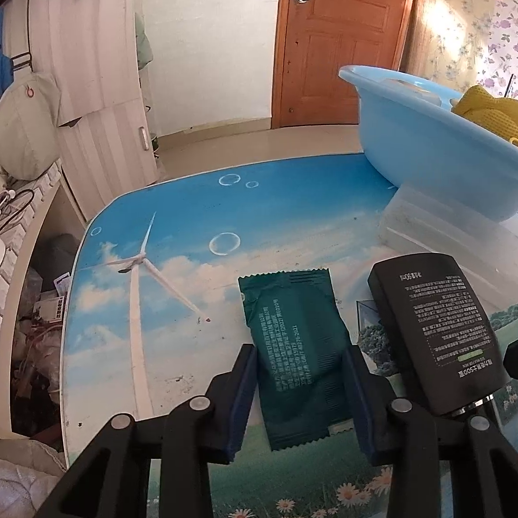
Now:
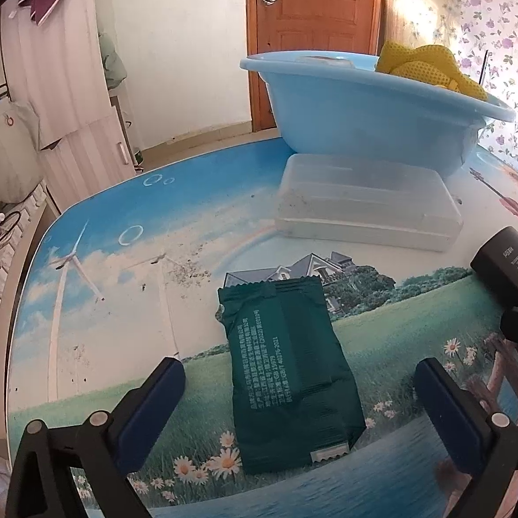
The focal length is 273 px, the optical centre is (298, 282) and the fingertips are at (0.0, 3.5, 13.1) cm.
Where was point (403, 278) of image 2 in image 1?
[489, 314]
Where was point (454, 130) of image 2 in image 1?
out of view
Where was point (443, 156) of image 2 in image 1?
[509, 207]
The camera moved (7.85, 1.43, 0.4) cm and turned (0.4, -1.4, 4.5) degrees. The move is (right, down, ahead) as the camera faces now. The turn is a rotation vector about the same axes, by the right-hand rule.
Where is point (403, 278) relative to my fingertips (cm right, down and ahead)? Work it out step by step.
Same point in image 1: (489, 314)
Lens distortion: too large to triangulate
Depth: about 14.8 cm
Right of the camera: about 6.0 cm
Down from the camera: about -0.2 cm
Offset = (right, down, depth) - fingertips = (6.0, -0.2, 14.8) - (0.0, 3.5, 13.1) = (6.0, -3.7, 1.7) cm
Between the fingers? no
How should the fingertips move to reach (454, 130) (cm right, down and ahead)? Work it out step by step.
Same point in image 1: out of view, so can't triangulate
Depth: about 14.2 cm
Right of the camera: about 10.7 cm
Down from the camera: about -10.4 cm
Offset = (right, down, depth) - fingertips = (10.7, -10.4, 14.2) - (0.0, 3.5, 13.1) = (10.7, -13.9, 1.1) cm
Between the fingers? no
